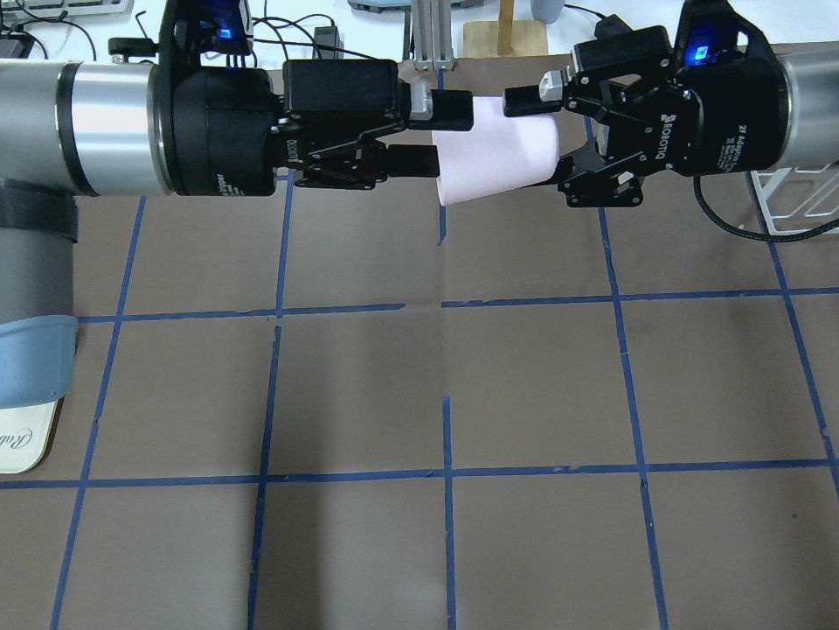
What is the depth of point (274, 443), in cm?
81.2
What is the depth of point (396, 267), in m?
0.911
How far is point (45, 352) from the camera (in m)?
0.329
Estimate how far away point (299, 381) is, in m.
0.848
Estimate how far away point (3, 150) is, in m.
0.319
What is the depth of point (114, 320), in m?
0.903
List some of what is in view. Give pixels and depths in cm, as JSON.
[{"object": "wooden mug tree stand", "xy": [503, 36], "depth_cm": 114.1}, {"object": "aluminium frame post", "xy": [432, 19], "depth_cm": 97.4}, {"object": "blue cup on desk", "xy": [544, 11], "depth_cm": 118.1}]
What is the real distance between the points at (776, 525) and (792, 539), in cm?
2.2
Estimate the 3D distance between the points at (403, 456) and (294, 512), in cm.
15.3
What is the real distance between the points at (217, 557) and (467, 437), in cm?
34.7
